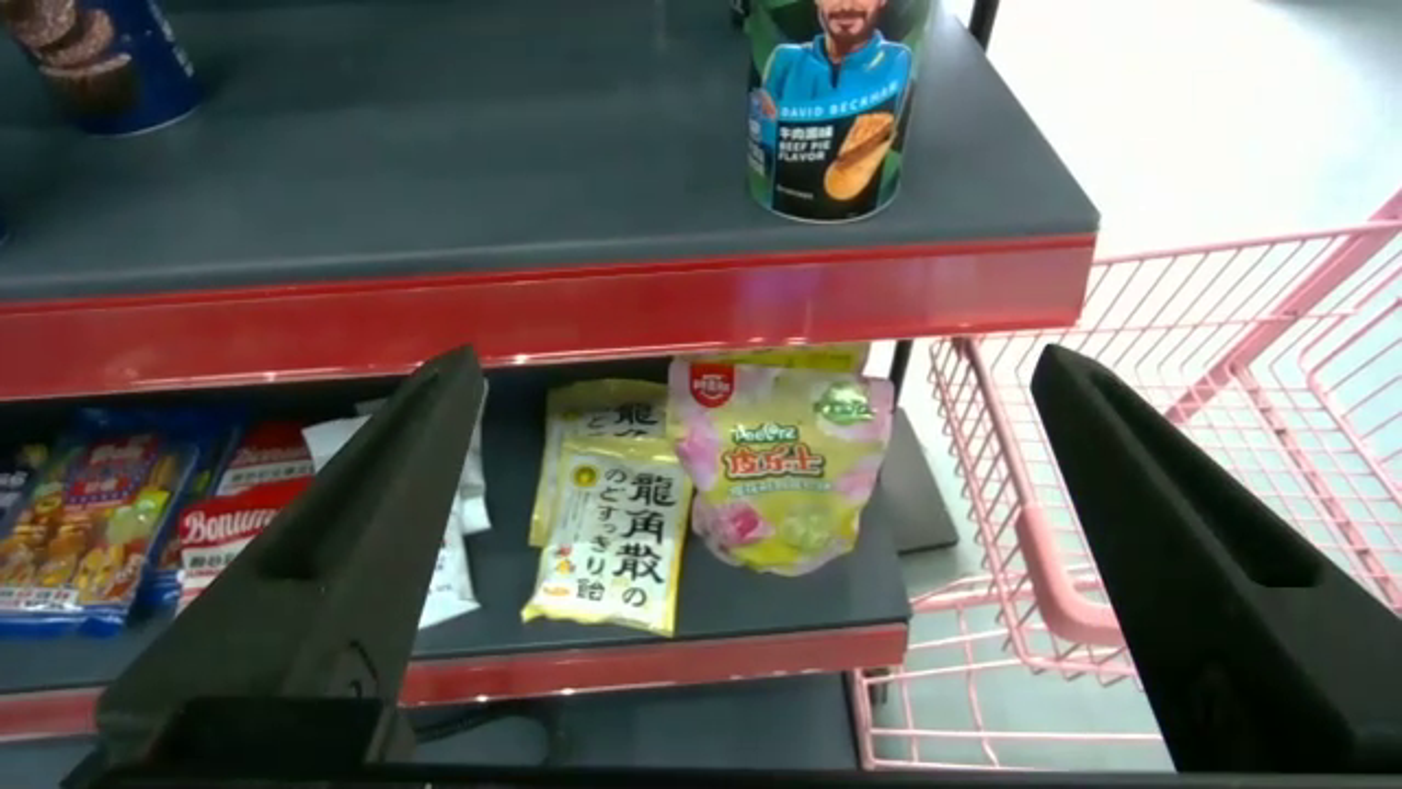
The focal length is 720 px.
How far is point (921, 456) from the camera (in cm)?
131.9
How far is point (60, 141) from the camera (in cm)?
36.4
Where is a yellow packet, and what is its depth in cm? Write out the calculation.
Position in the image: (610, 555)
Edge pixels: (597, 621), (621, 439)
Apparent size = √((621 − 597)² + (621 − 439)²) = 184 px
Actual size ≈ 18.0 cm
Depth = focal length × actual size ÷ apparent size = 720 × 18.0 ÷ 184 = 70.4 cm
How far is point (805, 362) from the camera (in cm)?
55.6
